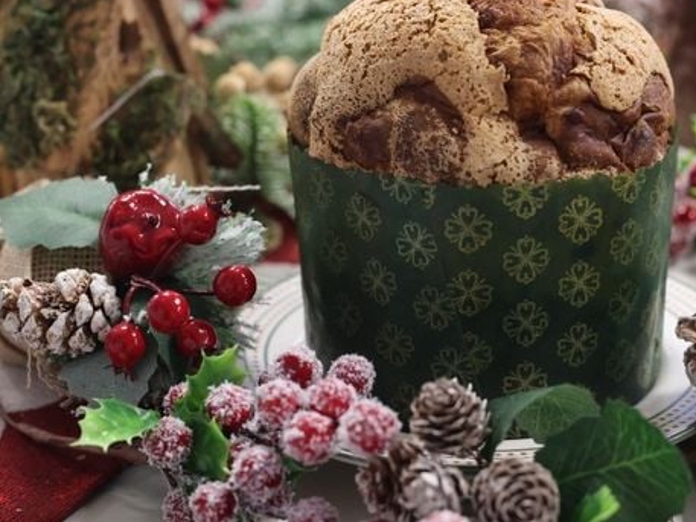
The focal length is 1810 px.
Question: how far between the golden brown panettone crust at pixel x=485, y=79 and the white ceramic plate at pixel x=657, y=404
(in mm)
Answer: Estimated: 177 millimetres.

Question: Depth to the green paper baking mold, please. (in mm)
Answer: Roughly 791 millimetres.

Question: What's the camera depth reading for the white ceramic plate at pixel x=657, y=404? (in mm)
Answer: Close to 840 millimetres.

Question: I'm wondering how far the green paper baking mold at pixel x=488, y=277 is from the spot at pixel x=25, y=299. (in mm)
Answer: Around 203 millimetres.

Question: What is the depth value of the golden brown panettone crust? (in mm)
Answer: Roughly 785 millimetres from the viewpoint.

